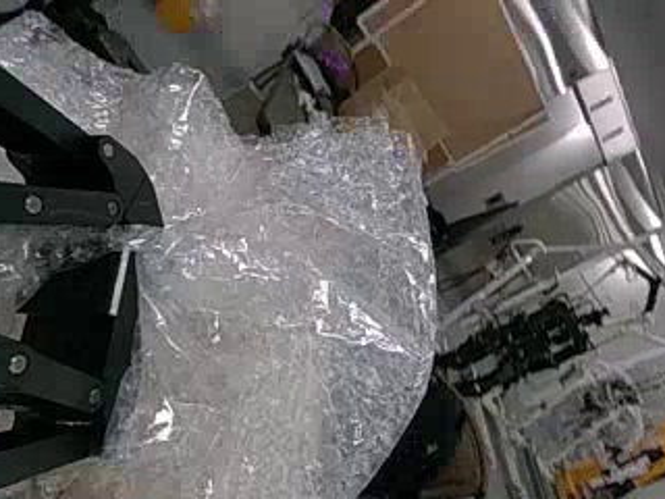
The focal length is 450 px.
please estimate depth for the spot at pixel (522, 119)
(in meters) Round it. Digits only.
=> 3.31
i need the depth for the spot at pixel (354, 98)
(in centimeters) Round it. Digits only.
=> 177
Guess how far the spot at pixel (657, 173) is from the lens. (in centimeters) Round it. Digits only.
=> 427
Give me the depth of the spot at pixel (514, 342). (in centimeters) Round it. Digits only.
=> 292
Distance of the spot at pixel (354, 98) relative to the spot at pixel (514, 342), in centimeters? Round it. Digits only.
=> 202
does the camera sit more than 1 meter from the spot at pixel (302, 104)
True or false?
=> true
